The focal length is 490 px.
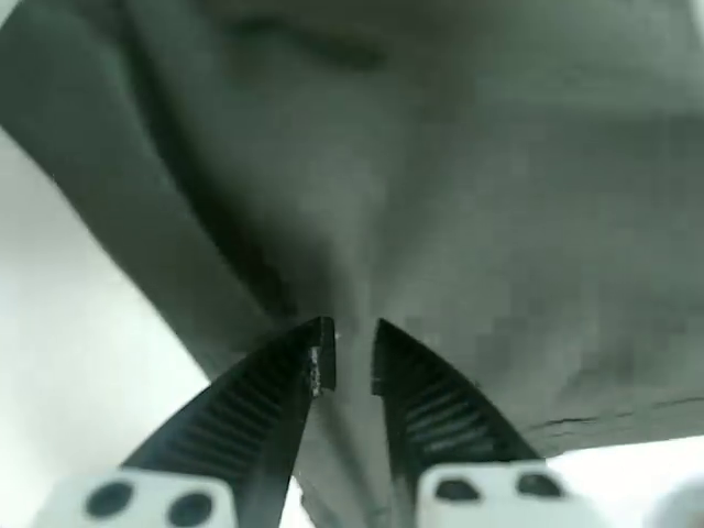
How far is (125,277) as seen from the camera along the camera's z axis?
151mm

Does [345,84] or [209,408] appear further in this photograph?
[345,84]

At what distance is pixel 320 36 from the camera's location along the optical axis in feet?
0.388

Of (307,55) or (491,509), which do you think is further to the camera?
(307,55)

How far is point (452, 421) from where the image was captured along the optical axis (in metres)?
0.092

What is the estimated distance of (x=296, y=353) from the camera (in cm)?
11.7

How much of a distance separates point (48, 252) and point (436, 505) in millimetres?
136

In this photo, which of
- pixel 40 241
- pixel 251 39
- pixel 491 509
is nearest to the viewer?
pixel 491 509

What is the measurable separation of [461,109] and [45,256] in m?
0.128

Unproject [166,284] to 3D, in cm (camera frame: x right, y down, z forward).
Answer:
(-5.9, 0.6, 15.0)

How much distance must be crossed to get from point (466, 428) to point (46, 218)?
0.428 feet

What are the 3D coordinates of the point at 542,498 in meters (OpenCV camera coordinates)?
(0.026, 0.034, 0.073)

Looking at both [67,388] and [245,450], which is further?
[67,388]

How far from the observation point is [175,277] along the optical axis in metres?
0.149

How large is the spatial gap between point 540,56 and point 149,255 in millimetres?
118

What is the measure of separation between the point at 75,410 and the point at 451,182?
0.152m

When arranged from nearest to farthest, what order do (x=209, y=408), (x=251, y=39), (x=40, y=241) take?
1. (x=209, y=408)
2. (x=251, y=39)
3. (x=40, y=241)

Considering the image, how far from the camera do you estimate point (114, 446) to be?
0.184 metres

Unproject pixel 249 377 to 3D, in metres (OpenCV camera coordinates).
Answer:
(-0.024, 0.024, 0.106)

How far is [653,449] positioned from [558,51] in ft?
0.470

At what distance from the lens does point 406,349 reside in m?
0.117

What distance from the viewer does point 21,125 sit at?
5.10 inches

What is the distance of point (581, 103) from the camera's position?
0.125 metres
